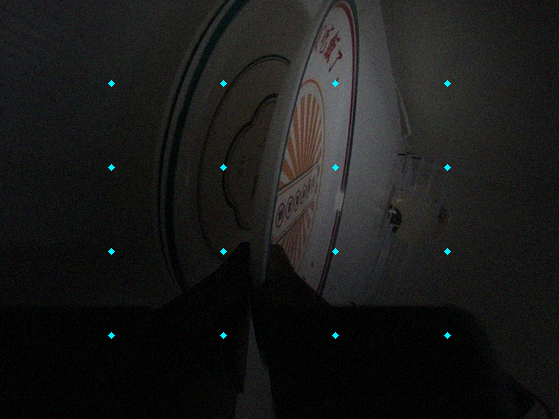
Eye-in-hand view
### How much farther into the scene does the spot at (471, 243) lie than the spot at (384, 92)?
Something like 22.1 inches.

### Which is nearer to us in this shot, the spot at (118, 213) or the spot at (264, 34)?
The spot at (118, 213).

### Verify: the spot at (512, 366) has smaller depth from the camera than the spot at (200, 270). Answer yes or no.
no

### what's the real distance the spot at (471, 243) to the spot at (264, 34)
Estimated: 41.8 inches.

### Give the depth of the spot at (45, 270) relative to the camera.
4.4 inches from the camera.

